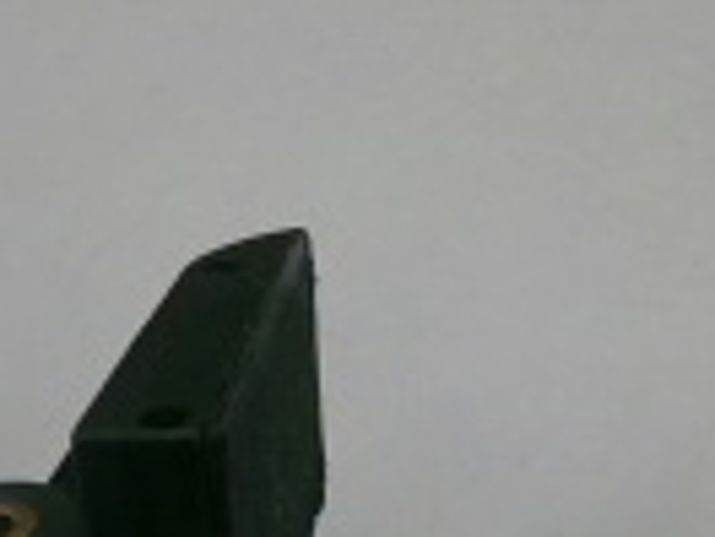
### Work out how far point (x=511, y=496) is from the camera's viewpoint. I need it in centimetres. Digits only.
18.1

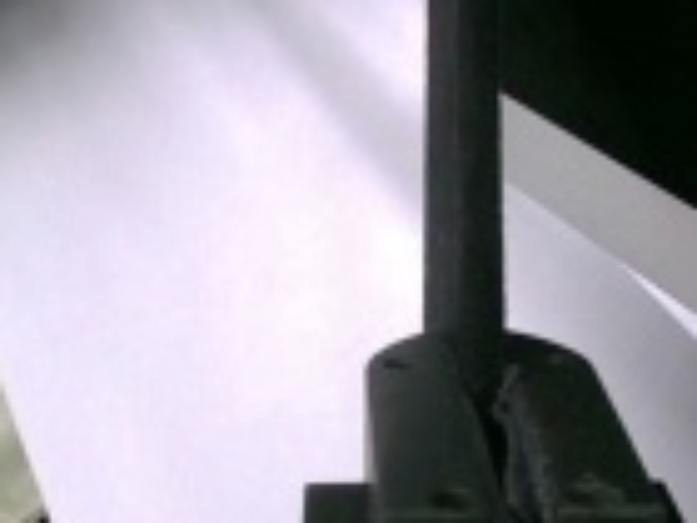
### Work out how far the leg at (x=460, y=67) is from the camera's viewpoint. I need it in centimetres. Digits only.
10.3

